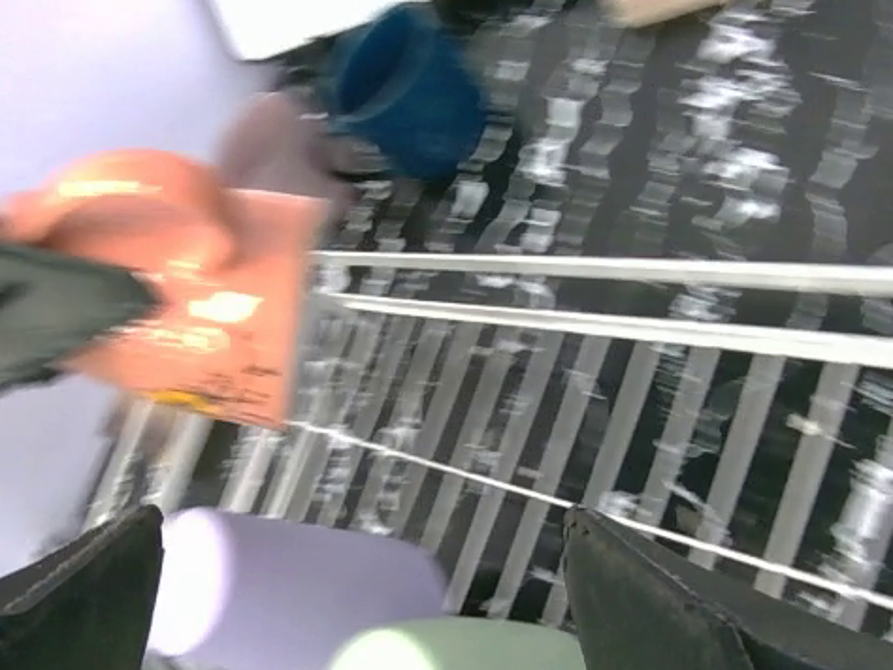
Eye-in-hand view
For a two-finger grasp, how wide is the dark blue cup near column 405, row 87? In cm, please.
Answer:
9.6
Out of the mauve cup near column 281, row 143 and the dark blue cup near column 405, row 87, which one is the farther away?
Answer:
mauve cup
